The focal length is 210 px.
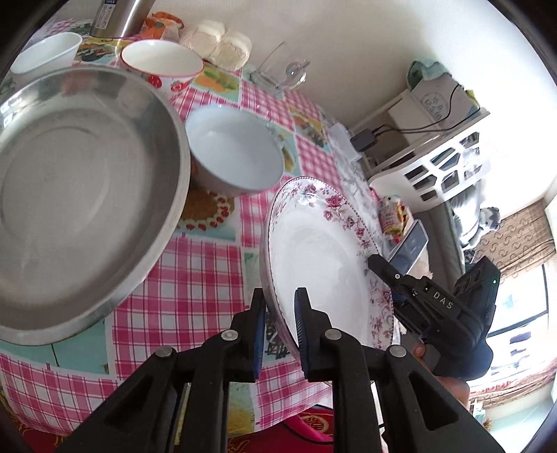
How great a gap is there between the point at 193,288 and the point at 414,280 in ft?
0.65

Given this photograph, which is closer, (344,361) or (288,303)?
(344,361)

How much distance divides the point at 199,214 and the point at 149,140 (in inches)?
3.47

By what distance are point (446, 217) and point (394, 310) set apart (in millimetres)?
704

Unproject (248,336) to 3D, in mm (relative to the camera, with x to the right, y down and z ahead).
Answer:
(-12, 39, 80)

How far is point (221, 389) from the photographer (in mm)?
52

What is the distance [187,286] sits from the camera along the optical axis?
0.17 metres

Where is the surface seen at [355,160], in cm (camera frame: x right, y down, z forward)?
(21.9, -22.2, 54.1)

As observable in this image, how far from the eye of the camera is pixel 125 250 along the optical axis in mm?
118

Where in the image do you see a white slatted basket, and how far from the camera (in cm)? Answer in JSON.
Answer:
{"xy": [442, 167], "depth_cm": 50.8}

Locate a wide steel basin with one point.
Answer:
[80,194]

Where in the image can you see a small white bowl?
(45,52)

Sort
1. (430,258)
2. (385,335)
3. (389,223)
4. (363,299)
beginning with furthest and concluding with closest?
1. (430,258)
2. (389,223)
3. (363,299)
4. (385,335)

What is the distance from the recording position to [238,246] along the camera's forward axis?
21.7cm

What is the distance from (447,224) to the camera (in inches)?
25.32

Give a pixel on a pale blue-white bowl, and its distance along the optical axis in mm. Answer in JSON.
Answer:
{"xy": [236, 153], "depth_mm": 228}

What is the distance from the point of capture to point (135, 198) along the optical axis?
0.450 ft

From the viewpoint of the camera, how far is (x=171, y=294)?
0.514 ft

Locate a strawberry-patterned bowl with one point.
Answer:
[161, 64]

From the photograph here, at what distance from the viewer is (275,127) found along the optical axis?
345 mm

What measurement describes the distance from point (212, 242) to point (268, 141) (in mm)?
132

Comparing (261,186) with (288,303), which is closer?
(288,303)
